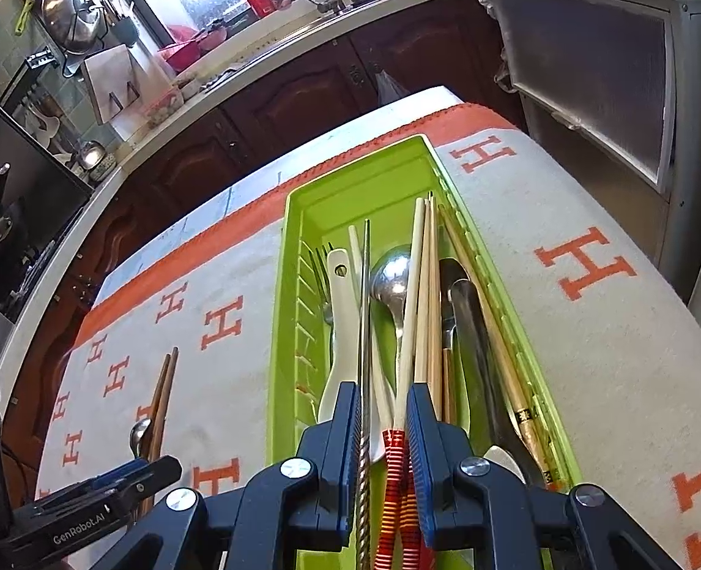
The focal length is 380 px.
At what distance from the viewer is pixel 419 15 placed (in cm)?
73.7

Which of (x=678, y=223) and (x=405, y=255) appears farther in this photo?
(x=678, y=223)

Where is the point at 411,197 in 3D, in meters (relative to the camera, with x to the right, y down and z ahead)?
(0.048, -0.070, 0.291)

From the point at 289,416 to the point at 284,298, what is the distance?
7.1cm

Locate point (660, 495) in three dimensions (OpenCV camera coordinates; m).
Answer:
(0.124, 0.084, 0.094)

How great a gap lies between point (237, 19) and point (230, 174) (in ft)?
2.543

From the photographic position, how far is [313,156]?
0.455m

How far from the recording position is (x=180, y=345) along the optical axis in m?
0.320

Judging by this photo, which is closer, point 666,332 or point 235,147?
point 666,332

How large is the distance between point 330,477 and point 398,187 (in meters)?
0.248

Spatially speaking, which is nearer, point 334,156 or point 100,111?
point 334,156

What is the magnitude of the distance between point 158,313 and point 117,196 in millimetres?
695

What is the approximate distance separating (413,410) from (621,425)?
102mm

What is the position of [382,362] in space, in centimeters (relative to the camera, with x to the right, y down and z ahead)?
(1.6, 4.0, 19.1)

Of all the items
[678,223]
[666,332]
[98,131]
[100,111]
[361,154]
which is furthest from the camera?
[98,131]

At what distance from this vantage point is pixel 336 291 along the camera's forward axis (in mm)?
215

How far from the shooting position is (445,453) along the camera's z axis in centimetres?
8.1

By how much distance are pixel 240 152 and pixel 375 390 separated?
3.014ft

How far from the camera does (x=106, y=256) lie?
2.539 feet

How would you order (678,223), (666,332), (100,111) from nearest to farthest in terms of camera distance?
(666,332) → (678,223) → (100,111)

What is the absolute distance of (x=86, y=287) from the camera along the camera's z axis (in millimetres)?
682

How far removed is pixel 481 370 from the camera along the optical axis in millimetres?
149

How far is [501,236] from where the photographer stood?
22.5cm
